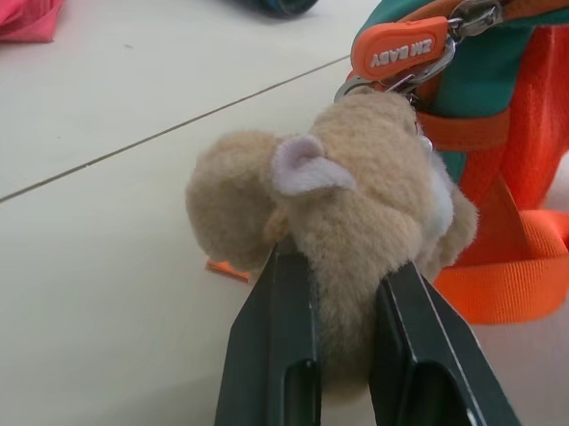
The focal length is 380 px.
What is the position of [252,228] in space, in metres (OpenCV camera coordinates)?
(-0.008, 0.004, 0.090)

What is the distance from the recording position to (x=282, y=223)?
81 mm

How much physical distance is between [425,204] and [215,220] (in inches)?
1.91

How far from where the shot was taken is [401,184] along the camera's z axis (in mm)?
80

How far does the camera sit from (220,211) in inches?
3.59

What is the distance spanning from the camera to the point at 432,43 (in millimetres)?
99

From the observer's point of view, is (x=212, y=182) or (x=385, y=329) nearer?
(x=385, y=329)

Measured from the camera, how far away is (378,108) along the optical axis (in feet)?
0.31

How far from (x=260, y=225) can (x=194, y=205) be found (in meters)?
0.02

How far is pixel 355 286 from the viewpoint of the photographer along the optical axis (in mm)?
68

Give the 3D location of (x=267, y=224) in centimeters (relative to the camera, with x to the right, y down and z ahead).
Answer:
(-0.4, 0.3, 8.7)

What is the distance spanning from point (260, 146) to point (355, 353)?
53mm

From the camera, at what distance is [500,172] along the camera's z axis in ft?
0.47

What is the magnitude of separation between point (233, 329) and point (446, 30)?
0.09 meters

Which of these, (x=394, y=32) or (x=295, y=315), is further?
(x=394, y=32)

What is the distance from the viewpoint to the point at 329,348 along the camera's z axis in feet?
0.22

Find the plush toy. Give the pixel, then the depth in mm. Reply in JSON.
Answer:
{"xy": [346, 208], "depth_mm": 74}
